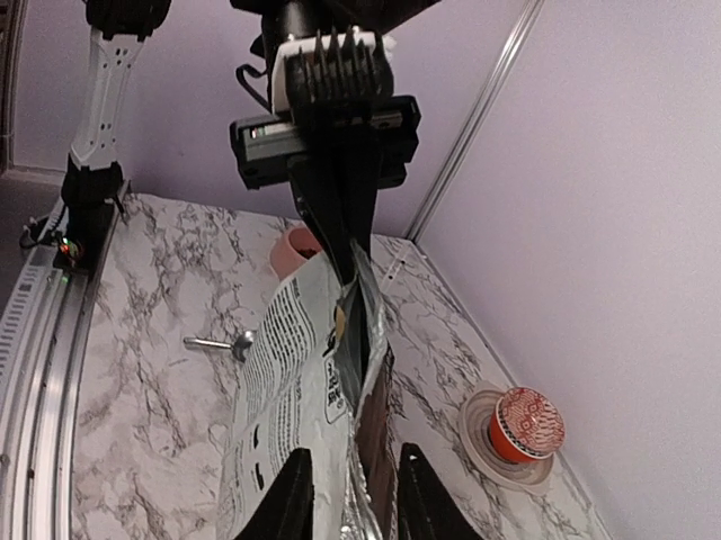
Tell me the distance from the viewpoint to point column 221, row 431. (in mm) A rough figure will do. Spell it out. -> Three hundred ninety-five millimetres.
need distance point column 49, row 87 to point column 214, row 134
(in mm) A rough figure will do. Spell it out. -> Three hundred seventy-three millimetres.
Give me the range from the camera to point column 64, row 181. (in mm) A rough figure will do. Spell it out. -> Four hundred sixty millimetres.
how far away is point column 585, row 93 from the camera in this shot
(in mm) A rough figure will do. Spell it out. -> Six hundred thirty-three millimetres.
depth of point column 295, row 218
(in mm) A rough figure will do. Spell it out. -> Nine hundred seven millimetres.
Please determine how far apart point column 576, row 181 and point column 64, row 181 are. (in mm) A rough figure will do. Spell it out. -> Eight hundred eighty-three millimetres.
How far is point column 585, row 93 located from point column 221, row 431? (in mm) A rough figure will do. Spell it out. -> Eight hundred fifty-three millimetres.
